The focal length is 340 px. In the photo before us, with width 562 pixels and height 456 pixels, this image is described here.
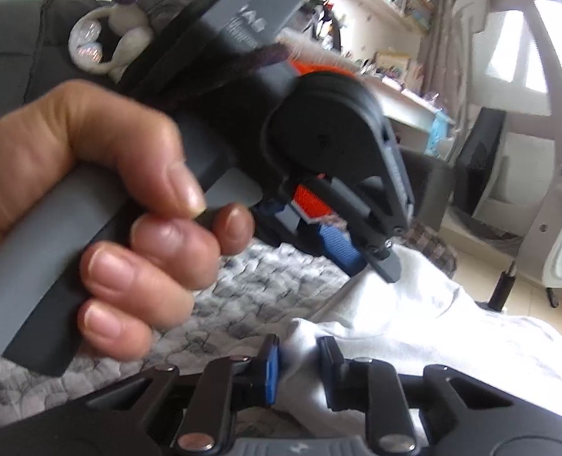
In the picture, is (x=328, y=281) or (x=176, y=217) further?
(x=328, y=281)

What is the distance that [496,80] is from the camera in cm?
63.7

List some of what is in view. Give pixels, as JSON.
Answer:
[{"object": "white garment", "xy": [456, 324]}]

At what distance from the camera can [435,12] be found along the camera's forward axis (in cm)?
163.6

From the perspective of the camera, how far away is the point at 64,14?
1.742 feet

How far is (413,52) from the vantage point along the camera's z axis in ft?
5.943

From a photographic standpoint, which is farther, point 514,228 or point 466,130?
point 466,130

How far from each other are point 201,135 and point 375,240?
0.329 feet

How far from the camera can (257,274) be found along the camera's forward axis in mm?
289

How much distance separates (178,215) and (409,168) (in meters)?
0.574

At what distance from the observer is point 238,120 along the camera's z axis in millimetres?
120

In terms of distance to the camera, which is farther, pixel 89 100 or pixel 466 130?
pixel 466 130

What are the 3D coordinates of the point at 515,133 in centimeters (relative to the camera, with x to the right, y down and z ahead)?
(50.2, -21.9, 60.0)

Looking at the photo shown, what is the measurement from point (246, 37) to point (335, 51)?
67.7 centimetres

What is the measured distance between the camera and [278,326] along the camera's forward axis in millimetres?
225

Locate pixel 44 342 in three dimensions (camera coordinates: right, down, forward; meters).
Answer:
(-0.067, 0.030, 0.075)

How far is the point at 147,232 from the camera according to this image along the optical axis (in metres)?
0.094

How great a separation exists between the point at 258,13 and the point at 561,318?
1.884 m
